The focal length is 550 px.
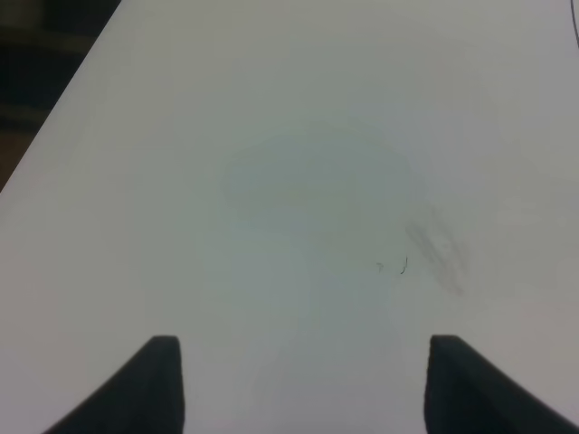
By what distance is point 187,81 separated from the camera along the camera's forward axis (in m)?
0.481

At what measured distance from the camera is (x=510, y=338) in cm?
36.7

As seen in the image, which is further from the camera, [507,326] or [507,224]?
[507,224]

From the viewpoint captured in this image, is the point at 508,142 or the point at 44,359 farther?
the point at 508,142

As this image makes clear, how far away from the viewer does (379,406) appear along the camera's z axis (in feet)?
1.117

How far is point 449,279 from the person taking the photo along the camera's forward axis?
388 mm

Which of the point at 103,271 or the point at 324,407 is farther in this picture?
the point at 103,271

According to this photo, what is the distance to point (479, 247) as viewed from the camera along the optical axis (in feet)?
1.321

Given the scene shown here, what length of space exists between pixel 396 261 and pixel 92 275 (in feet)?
0.699

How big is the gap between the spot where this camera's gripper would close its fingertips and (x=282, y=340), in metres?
0.242

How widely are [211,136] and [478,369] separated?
0.374 meters

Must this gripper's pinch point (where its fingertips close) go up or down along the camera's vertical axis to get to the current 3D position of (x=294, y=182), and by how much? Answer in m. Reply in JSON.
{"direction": "up", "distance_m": 0.060}

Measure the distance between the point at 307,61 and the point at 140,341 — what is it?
287 mm

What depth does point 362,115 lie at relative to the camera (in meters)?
0.468

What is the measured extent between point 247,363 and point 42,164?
228mm

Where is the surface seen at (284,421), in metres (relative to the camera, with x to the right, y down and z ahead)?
(-0.006, 0.122, 0.334)

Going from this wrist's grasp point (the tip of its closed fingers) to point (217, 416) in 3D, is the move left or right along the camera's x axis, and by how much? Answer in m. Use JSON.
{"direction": "left", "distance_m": 0.050}

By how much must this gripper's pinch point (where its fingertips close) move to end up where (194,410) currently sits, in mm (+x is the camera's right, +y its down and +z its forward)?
(-64, 85, 212)

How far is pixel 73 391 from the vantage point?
1.112ft

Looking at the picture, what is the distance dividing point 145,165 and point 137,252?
7.8 centimetres

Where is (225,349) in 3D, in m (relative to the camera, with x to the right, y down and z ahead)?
(-0.045, 0.084, 0.356)

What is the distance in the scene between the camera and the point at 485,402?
0.302 feet

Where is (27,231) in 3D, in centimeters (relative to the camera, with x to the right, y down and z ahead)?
(-19.2, 0.8, 39.8)

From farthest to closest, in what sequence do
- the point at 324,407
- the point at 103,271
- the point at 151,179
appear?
the point at 151,179
the point at 103,271
the point at 324,407

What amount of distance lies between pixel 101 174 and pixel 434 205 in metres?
0.257

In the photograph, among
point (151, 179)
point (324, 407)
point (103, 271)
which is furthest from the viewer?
point (151, 179)

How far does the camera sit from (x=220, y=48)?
505 millimetres
